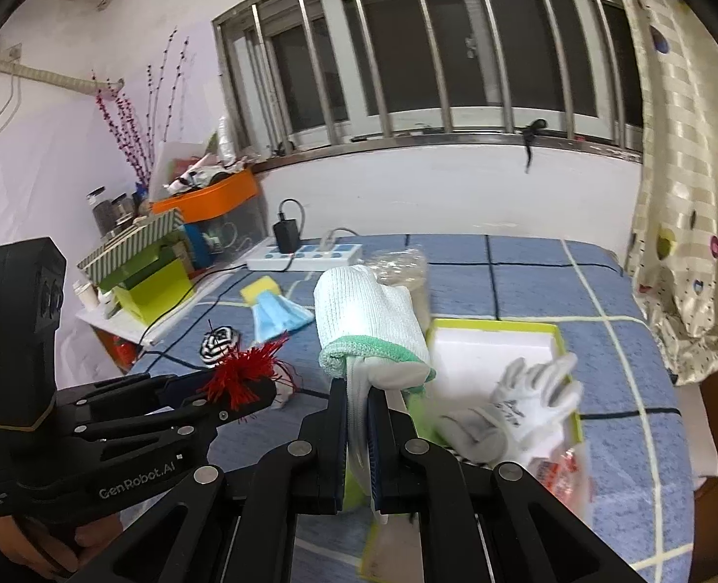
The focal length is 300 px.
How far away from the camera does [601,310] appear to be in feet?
1.068

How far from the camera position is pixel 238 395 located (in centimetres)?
12.5

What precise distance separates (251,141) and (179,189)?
0.285 meters

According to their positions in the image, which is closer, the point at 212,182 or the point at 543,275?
the point at 543,275

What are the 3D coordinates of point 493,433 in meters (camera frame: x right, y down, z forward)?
(0.103, 0.106, 0.195)

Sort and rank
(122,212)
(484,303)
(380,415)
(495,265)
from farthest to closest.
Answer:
(122,212) > (495,265) > (484,303) > (380,415)

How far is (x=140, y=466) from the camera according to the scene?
0.218 ft

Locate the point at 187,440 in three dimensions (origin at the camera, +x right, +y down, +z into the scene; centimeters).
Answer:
(-6.1, 5.2, 8.5)

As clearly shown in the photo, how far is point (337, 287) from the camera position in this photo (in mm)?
130

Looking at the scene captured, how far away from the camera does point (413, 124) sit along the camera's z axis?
2.094 ft

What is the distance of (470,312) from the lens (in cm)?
39.3

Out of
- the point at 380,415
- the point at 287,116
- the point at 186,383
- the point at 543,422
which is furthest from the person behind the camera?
the point at 287,116

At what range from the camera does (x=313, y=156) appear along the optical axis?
718 mm

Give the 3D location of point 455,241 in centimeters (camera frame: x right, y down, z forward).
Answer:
(19.4, -10.2, 57.9)

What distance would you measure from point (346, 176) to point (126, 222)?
33.80 inches

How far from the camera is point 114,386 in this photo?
131 mm

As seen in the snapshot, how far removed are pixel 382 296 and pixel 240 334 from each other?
37.7cm

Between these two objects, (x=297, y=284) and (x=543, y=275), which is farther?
(x=297, y=284)

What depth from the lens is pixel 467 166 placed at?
597 millimetres

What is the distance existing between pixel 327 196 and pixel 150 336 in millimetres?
543

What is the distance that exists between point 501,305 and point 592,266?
228 millimetres

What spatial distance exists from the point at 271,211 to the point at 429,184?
464mm

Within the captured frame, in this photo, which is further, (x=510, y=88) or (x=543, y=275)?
(x=510, y=88)
